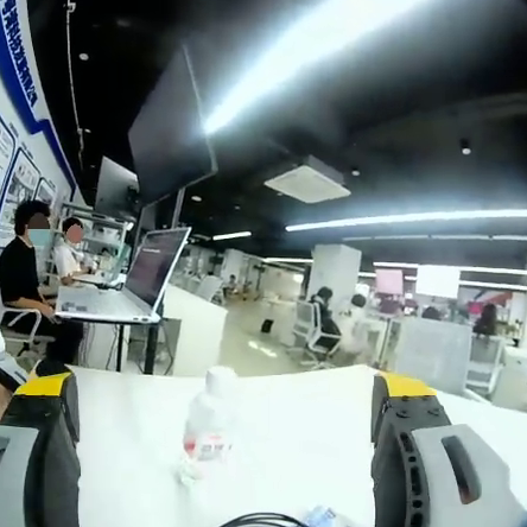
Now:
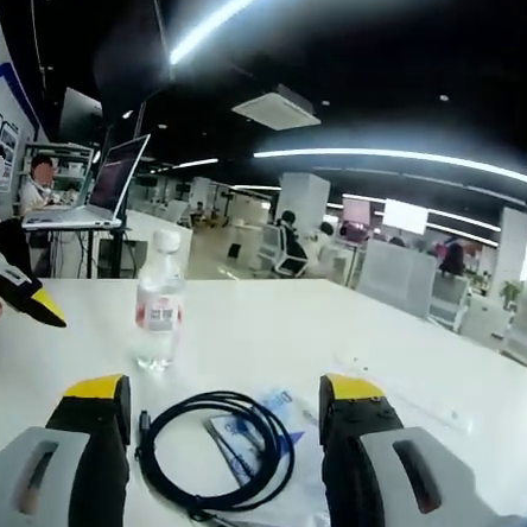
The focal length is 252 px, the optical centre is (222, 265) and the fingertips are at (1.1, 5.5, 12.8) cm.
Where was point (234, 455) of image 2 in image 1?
out of view
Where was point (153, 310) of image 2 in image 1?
[204, 444]
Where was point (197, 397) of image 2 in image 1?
[242, 518]
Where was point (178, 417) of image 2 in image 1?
out of view
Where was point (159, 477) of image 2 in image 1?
out of view
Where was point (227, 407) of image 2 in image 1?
out of view
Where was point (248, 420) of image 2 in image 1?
out of view
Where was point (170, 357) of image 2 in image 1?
[213, 473]
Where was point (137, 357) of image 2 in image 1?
[179, 472]
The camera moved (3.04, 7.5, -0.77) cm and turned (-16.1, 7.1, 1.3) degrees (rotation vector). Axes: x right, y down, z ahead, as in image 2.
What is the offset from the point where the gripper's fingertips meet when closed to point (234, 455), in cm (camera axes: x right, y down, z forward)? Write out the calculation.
Match in image 1: out of view, so can't triangulate
Depth by eye ≈ 17.9 cm
Right of the camera ≈ 1.0 cm
Down from the camera ≈ 17.0 cm
Offset = (right, down, depth) − fingertips = (1.0, 17.0, 17.9) − (1.1, 5.5, 12.8) = (-0.1, 11.5, 5.1) cm
Between the fingers? no
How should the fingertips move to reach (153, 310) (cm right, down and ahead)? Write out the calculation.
Match in image 1: (204, 444)
Lens distortion: too large to triangulate
Depth by eye ≈ 26.7 cm
Right of the camera ≈ -7.6 cm
Down from the camera ≈ 4.9 cm
Offset = (right, down, depth) − fingertips = (-7.6, 4.9, 26.7) − (1.1, 5.5, 12.8) = (-8.7, -0.6, 13.9) cm
Between the fingers? no
